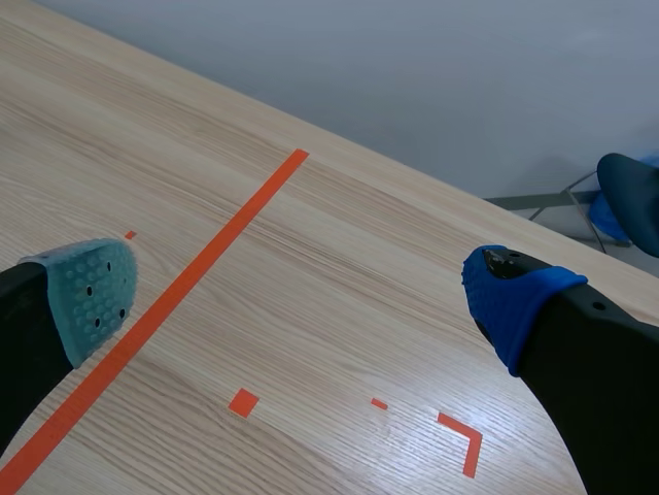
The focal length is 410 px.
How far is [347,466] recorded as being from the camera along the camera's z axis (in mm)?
329

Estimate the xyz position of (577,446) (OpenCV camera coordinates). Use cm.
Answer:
(4.7, 3.9, 7.7)

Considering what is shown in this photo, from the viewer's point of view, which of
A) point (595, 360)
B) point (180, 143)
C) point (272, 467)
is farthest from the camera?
point (180, 143)

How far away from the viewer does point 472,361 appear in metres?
0.41

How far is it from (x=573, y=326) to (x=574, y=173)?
5.705 feet

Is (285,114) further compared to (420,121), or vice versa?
(420,121)

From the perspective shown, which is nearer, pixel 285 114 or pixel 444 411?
pixel 444 411

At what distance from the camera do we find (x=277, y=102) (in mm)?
1039

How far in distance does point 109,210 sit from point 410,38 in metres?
0.82

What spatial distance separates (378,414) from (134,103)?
0.51 m

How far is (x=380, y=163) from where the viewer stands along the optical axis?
574 mm

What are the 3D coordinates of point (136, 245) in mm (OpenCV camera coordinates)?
(-207, 0, 417)

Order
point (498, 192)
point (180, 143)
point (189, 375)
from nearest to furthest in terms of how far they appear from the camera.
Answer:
point (189, 375)
point (180, 143)
point (498, 192)

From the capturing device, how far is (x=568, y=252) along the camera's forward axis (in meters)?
0.54

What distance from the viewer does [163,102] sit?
1.856 ft

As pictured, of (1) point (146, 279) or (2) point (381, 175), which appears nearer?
(1) point (146, 279)

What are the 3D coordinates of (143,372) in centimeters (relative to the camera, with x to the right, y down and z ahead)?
(-16.5, 10.9, 34.2)

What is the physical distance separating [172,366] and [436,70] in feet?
3.25

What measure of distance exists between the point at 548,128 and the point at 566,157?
0.694 ft

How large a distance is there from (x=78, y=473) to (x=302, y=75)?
3.005 ft

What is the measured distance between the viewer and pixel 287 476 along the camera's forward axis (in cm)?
31.6

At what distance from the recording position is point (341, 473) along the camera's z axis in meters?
0.32

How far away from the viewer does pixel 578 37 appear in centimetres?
105.2
